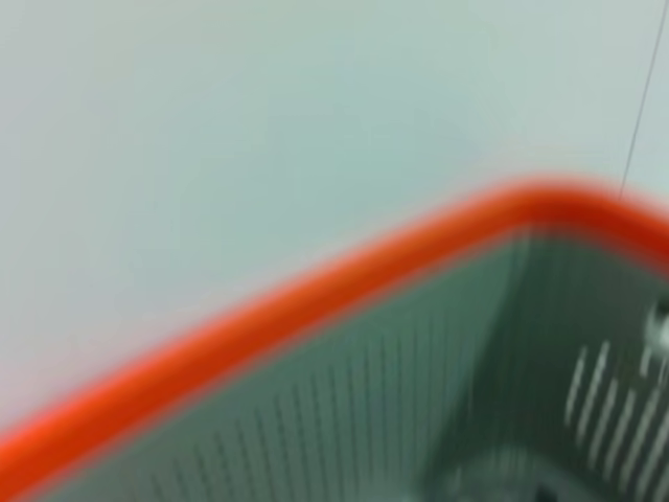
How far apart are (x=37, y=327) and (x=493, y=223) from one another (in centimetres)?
20.6

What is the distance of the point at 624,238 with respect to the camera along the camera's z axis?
0.304 meters

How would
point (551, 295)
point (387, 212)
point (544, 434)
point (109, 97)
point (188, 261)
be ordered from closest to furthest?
point (109, 97)
point (188, 261)
point (387, 212)
point (551, 295)
point (544, 434)

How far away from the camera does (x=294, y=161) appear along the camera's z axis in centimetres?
24.8

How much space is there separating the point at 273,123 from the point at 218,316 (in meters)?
0.082

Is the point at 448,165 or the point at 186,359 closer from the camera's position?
the point at 186,359

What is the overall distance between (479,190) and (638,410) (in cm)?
14.8

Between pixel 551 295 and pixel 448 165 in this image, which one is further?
pixel 551 295

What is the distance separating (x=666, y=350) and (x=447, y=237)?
0.410 feet

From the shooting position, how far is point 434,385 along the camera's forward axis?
35.7 cm

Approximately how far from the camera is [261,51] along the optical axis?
0.718 feet

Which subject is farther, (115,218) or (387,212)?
(387,212)

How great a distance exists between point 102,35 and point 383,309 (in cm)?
16.9

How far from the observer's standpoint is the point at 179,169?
8.80 inches

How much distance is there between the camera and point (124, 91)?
0.201 meters

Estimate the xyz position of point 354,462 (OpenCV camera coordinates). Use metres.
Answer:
(0.015, 0.113, 0.350)

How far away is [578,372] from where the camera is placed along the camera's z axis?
1.179 ft

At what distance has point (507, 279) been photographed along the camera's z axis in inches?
13.35

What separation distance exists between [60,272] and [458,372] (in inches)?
9.03

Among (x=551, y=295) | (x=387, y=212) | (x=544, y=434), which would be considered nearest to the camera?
(x=387, y=212)

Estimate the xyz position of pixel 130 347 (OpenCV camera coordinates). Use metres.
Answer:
(-0.076, 0.036, 0.246)

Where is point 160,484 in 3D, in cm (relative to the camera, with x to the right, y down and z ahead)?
(-7.0, 9.6, 26.8)

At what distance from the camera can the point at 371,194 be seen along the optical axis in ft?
0.912
